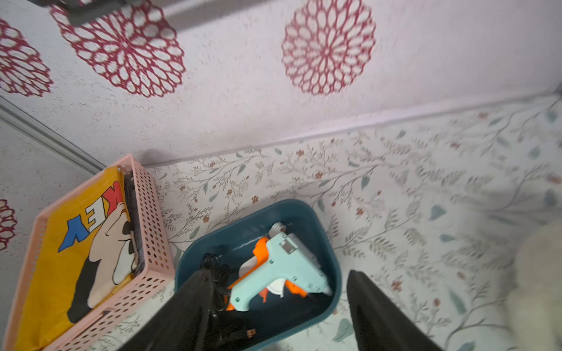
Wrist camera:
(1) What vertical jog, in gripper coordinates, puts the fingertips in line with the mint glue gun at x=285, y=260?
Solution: 14.8 centimetres down
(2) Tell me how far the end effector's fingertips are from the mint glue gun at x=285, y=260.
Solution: around 20.5 centimetres
